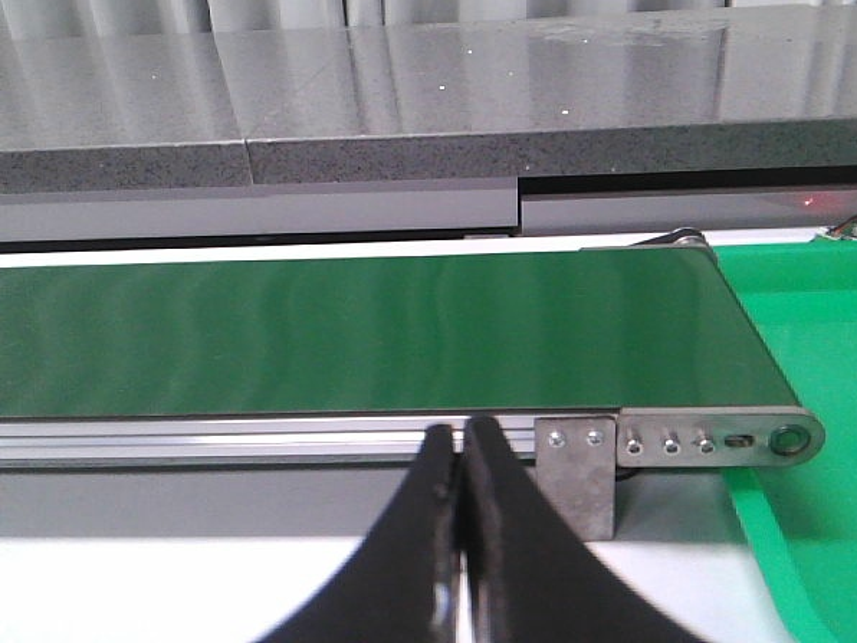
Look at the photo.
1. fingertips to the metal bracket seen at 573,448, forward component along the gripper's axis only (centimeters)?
15.8 cm.
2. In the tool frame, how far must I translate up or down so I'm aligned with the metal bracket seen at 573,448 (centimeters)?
10.0 cm down.
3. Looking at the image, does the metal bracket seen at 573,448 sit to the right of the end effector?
Yes.
